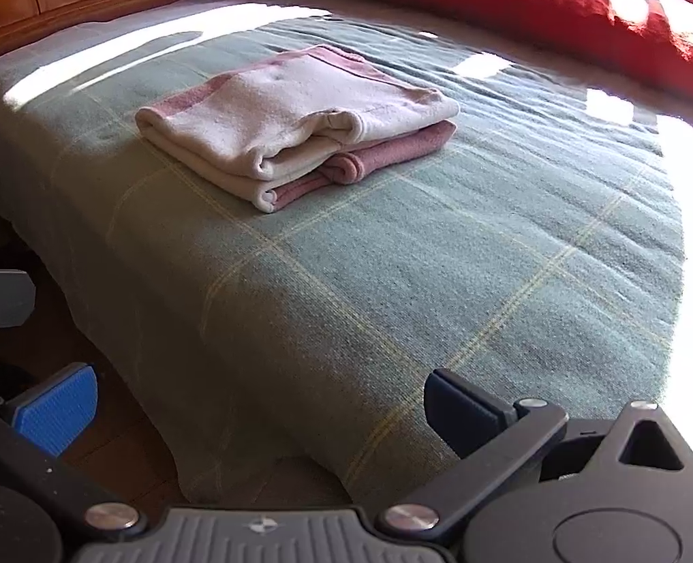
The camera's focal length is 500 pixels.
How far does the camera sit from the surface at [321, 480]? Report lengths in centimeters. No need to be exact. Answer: 31 centimeters.
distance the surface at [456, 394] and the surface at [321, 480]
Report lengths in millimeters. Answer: Around 222 millimeters, point to point.
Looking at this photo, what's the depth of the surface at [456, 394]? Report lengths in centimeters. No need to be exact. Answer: Around 12 centimeters.
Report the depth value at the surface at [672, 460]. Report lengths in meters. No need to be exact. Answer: 0.07 meters, roughly.
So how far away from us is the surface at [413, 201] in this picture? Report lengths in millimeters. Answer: I'd estimate 413 millimeters.
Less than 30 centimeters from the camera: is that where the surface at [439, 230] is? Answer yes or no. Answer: No
